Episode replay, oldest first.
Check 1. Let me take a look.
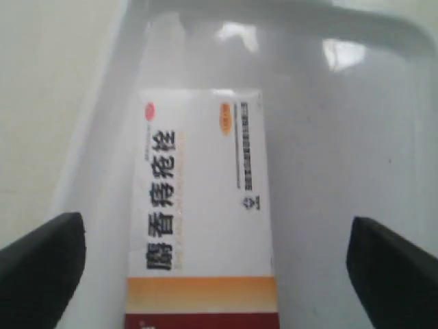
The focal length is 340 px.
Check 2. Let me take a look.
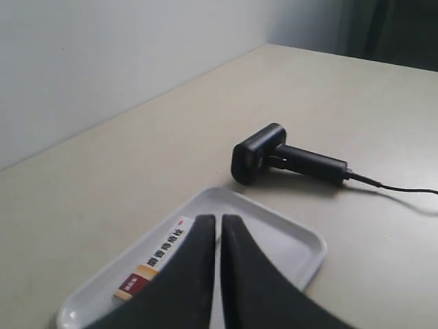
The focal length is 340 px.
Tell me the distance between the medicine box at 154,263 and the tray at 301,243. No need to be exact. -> About 174 mm
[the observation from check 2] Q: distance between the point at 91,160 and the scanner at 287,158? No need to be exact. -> About 343 mm
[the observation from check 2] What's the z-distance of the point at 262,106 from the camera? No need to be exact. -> About 719 mm
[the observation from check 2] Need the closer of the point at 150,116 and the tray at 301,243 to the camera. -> The tray at 301,243
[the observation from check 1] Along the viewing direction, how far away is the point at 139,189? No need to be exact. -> About 134 mm
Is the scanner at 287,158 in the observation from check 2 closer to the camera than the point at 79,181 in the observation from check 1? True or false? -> False
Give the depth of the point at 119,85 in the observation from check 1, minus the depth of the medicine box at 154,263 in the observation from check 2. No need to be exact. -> -167 mm
